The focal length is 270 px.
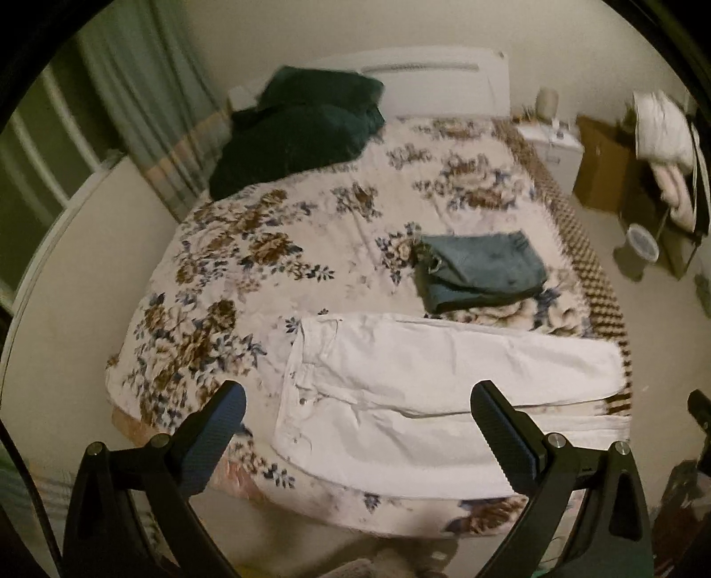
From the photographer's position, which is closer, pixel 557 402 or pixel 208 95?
pixel 557 402

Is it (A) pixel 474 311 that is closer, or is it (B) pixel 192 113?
(A) pixel 474 311

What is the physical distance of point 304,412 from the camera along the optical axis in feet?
1.88

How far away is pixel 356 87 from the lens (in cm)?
109.6

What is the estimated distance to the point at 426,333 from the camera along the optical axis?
2.038 ft

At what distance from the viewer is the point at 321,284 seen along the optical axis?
750mm

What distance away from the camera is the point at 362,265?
76.7 centimetres

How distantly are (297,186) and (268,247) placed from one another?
1.115 ft

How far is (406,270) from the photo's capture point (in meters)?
0.73

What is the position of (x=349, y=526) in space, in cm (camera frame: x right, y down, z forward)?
(-1.6, 48.5, 42.7)

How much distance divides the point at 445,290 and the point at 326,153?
0.81 metres

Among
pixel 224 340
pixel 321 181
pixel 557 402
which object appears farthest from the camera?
pixel 321 181

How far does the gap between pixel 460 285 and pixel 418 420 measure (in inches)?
12.32

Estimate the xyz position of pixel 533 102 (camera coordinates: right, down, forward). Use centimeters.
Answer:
(109.5, -122.5, 107.5)

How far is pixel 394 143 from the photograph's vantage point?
1146mm

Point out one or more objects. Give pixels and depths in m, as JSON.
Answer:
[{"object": "floral bedspread", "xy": [284, 249], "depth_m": 0.840}]

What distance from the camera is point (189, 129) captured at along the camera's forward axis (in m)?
1.11

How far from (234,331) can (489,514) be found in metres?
0.80
